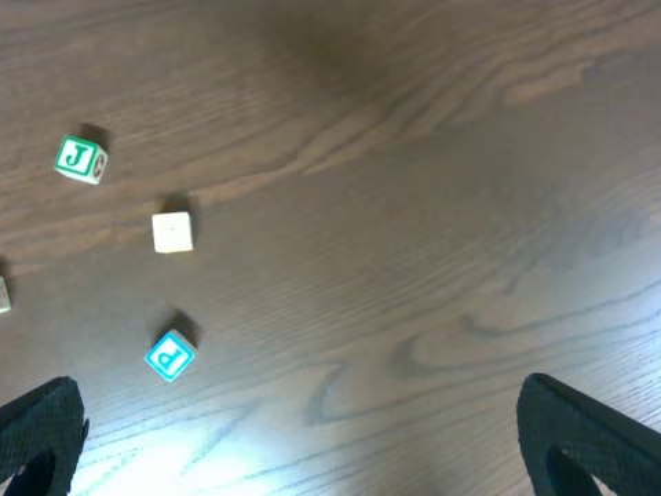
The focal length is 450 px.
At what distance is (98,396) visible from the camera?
37.3 centimetres

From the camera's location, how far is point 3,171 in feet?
1.213

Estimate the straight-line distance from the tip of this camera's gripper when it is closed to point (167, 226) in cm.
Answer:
30.8

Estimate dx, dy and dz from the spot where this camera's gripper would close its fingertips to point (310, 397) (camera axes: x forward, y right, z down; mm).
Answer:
(319, -11, 104)

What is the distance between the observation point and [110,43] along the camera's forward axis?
398 millimetres

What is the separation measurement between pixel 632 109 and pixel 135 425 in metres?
0.602

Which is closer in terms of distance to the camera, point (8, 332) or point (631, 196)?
point (8, 332)

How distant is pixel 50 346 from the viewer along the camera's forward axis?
1.207 ft

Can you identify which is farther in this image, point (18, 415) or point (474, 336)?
point (474, 336)

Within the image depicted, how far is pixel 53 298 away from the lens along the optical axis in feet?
1.218

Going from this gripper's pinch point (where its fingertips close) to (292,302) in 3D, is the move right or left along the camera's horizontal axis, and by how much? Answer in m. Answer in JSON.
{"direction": "left", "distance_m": 0.028}

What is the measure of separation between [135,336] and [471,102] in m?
0.401

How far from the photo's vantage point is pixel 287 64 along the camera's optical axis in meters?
0.433

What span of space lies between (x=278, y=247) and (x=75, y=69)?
24.9cm

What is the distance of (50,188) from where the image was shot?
377mm

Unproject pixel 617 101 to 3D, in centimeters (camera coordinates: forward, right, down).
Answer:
(51.0, 31.1, -16.0)

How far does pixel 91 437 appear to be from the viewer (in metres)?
0.370

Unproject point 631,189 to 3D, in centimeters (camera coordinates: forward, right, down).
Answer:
(50.5, 32.1, -6.3)

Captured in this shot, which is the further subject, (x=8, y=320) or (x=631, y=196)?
(x=631, y=196)

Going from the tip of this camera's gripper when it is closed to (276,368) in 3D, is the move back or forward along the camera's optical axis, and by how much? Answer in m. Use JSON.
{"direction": "forward", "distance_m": 0.314}

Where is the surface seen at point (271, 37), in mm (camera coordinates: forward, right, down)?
(432, -58, -206)

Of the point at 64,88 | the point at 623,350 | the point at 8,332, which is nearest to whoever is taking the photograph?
the point at 8,332

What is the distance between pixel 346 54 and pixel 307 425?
36.0 cm

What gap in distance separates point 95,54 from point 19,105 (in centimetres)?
8.2

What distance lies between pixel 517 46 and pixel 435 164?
16.3 centimetres

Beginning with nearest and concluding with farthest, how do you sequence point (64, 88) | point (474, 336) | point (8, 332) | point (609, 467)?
point (609, 467) < point (8, 332) < point (64, 88) < point (474, 336)

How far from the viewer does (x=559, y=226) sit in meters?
0.483
